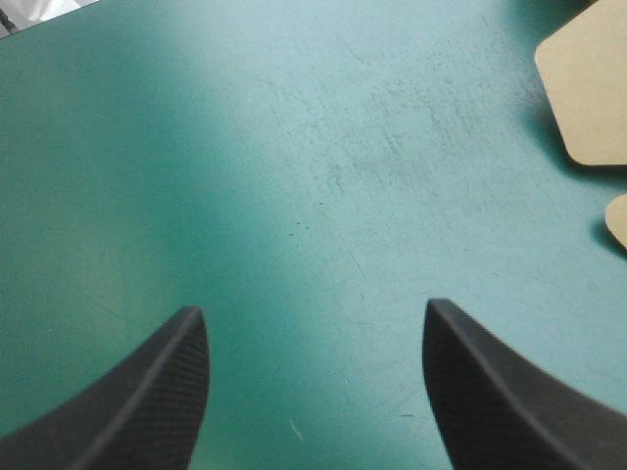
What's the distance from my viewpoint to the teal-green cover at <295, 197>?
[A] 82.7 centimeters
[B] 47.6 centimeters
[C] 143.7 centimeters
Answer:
[B] 47.6 centimeters
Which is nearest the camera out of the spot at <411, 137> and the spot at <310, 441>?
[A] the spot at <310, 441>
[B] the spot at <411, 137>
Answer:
[A] the spot at <310, 441>
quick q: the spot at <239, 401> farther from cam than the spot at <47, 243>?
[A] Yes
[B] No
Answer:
[B] No
